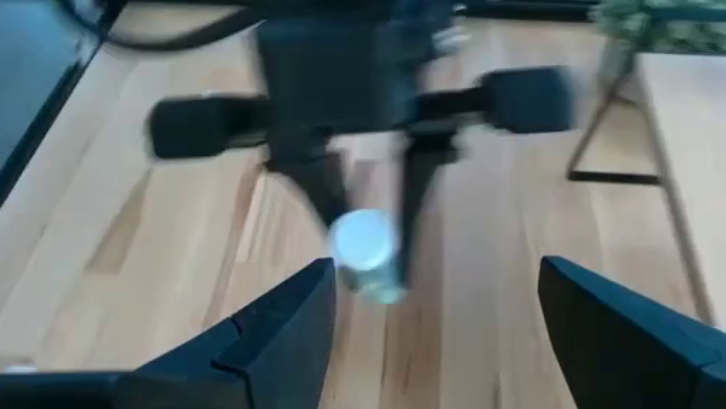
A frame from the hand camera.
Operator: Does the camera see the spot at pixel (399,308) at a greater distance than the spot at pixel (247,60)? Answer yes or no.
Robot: No.
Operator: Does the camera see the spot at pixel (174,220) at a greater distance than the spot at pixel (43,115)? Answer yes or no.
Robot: No.
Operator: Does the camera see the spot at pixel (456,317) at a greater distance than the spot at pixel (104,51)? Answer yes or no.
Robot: No.
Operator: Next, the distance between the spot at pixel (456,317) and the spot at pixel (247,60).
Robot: 0.362 m.
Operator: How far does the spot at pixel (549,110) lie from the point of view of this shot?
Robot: 0.197 m.
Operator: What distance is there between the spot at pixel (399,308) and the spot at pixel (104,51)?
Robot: 0.451 m.
